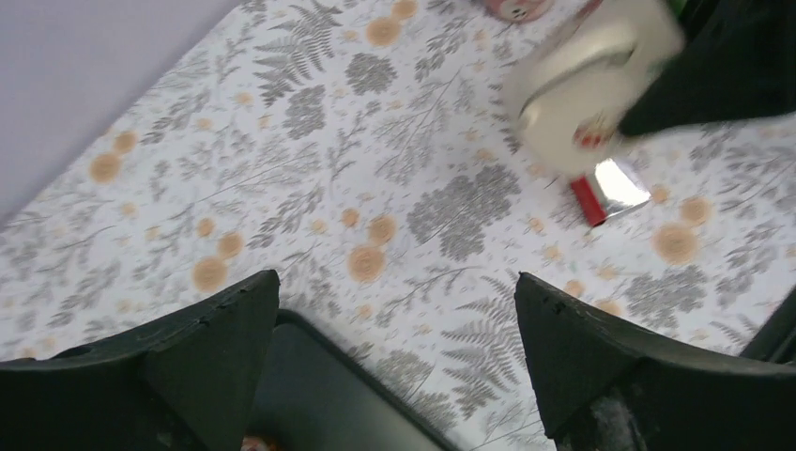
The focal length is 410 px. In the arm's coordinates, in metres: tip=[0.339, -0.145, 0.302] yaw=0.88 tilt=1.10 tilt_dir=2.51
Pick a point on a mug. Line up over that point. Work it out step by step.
Mug: at (587, 88)
Spot straight below the gripper: (428, 308)
Error right in the picture ≈ 0.105 m
Error up in the picture ≈ 0.122 m
Picture right, in the arm's axes = (cos(yaw), sin(yaw)) = (cos(0.88), sin(0.88)) = (0.637, 0.771)
Picture up, in the arm's axes = (-sin(yaw), cos(yaw)) = (-0.771, 0.637)
Move = error right · picture right + error up · picture up = 0.105 · (0.637, 0.771) + 0.122 · (-0.771, 0.637) = (-0.027, 0.159) m
New position = tip + move = (0.339, -0.145) + (-0.027, 0.159) = (0.312, 0.014) m
Distance to move = √((-0.027)² + 0.159²) = 0.161 m
Already lined up (within 0.02 m)? 0.161 ≥ 0.02, so no
